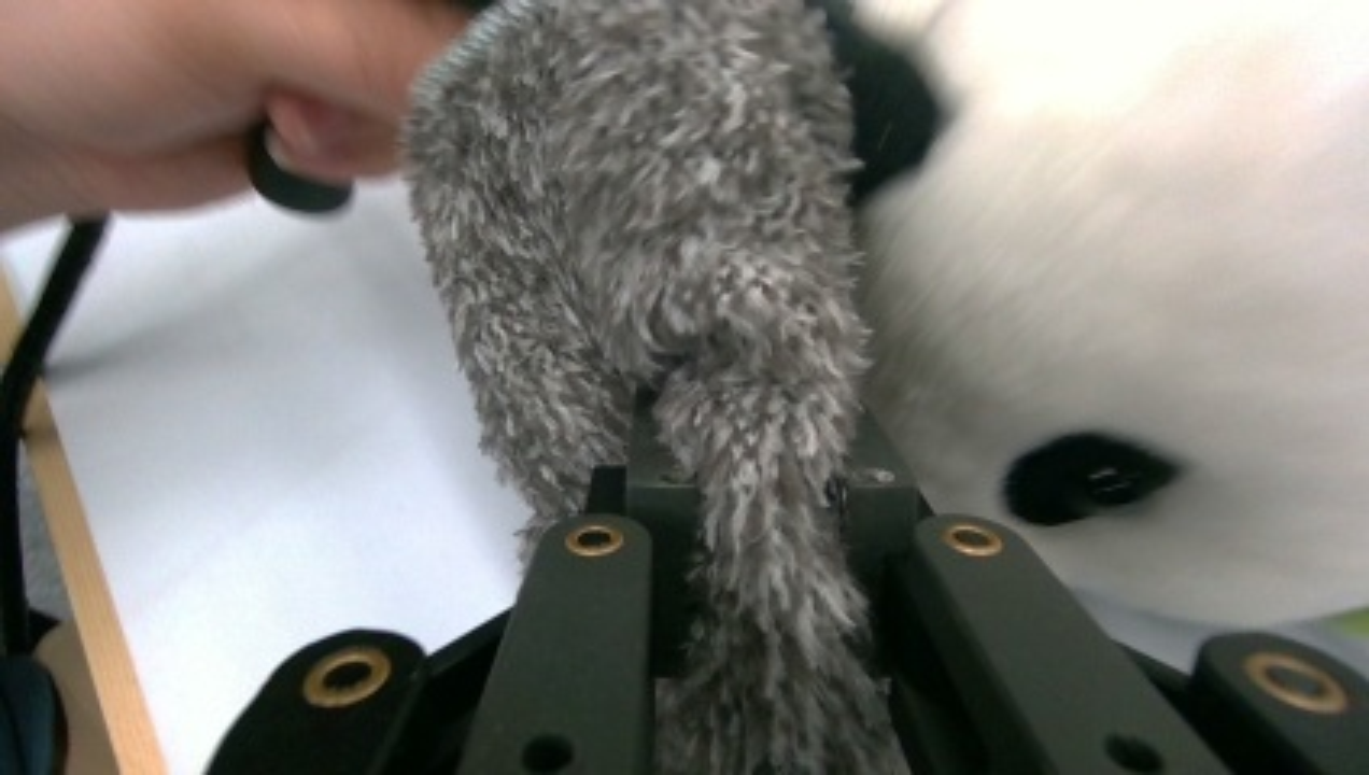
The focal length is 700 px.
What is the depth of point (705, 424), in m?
0.082
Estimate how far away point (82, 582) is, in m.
0.220
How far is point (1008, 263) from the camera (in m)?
0.110
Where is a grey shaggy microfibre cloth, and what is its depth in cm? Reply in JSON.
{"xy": [647, 272], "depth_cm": 8.7}
